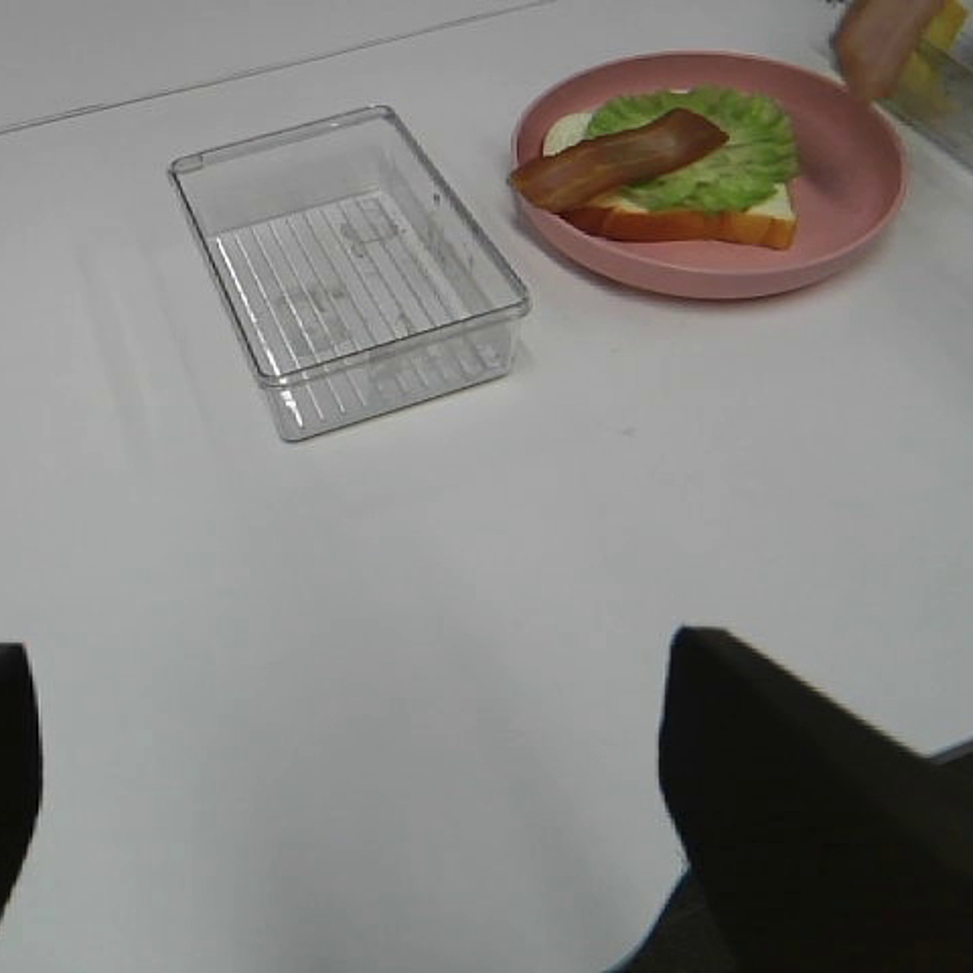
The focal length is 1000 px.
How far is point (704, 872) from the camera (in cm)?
11.0
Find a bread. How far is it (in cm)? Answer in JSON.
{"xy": [611, 213], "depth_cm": 54.0}
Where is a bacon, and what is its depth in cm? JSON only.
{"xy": [596, 167], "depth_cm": 53.4}
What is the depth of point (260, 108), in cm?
67.3
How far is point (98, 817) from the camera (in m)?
0.361
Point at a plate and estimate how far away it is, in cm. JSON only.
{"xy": [848, 191], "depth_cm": 55.4}
